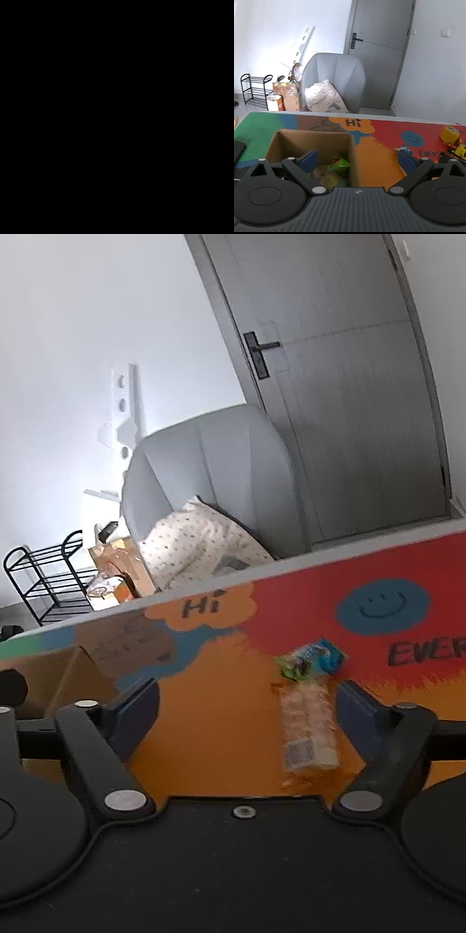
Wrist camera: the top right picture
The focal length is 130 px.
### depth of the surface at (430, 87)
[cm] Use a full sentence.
Looking through the camera, the surface at (430, 87) is about 114.2 centimeters away.

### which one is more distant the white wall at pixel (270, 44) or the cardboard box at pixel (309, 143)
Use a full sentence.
Of the white wall at pixel (270, 44) and the cardboard box at pixel (309, 143), the one farther from the camera is the white wall.

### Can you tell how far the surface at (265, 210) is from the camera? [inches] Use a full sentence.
The z-distance from the camera to the surface at (265, 210) is 1.5 inches.

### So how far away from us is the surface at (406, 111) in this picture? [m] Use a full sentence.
The surface at (406, 111) has a depth from the camera of 1.615 meters.

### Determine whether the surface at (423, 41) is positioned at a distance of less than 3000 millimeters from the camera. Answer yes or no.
yes

